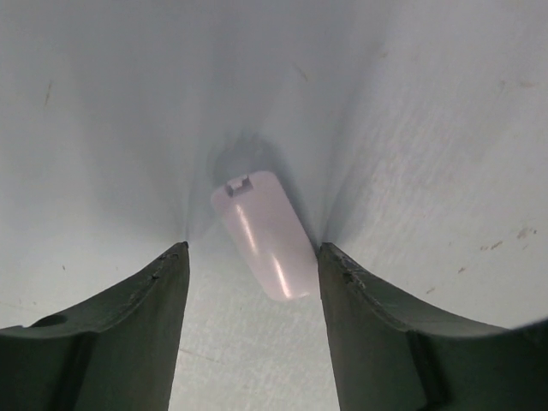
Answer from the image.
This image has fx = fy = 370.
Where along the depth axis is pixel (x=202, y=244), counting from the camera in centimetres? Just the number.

15.2

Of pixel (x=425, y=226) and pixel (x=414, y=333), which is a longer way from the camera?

pixel (x=425, y=226)

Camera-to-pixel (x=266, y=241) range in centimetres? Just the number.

14.6

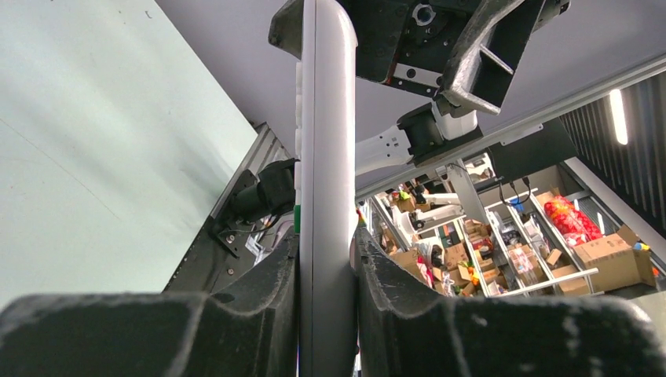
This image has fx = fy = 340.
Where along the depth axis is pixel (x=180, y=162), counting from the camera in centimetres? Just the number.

55.3

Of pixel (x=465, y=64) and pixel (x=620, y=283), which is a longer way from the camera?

pixel (x=620, y=283)

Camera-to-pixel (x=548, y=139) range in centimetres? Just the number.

92.3

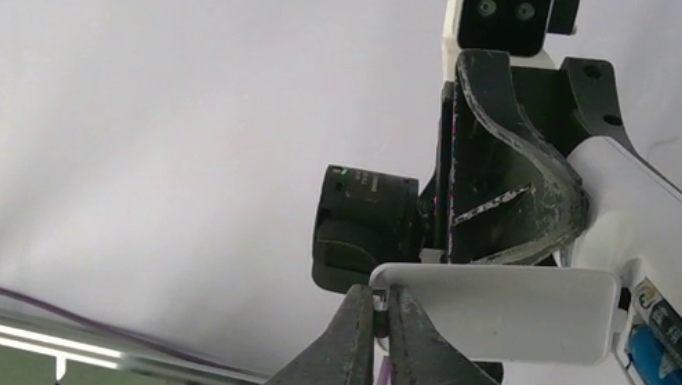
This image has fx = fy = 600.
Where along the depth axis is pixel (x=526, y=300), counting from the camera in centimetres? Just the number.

14.2

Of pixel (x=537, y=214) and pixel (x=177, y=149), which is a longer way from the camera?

pixel (x=177, y=149)

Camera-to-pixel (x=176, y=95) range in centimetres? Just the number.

66.2

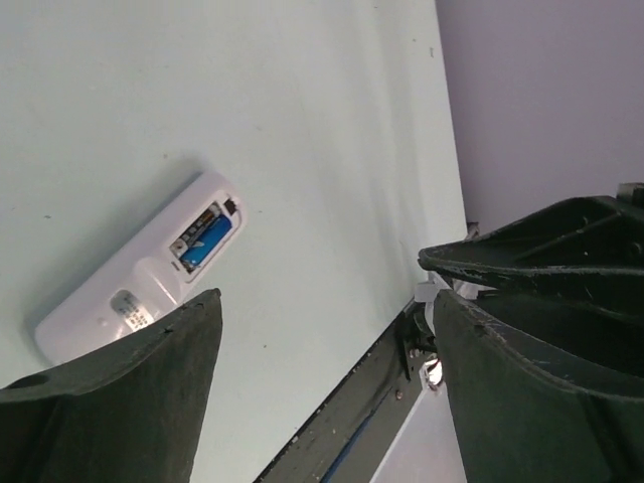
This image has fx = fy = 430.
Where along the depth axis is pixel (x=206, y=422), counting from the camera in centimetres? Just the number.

28.0

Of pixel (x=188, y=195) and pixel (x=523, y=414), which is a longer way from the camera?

pixel (x=188, y=195)

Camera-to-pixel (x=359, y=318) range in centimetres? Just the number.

44.8

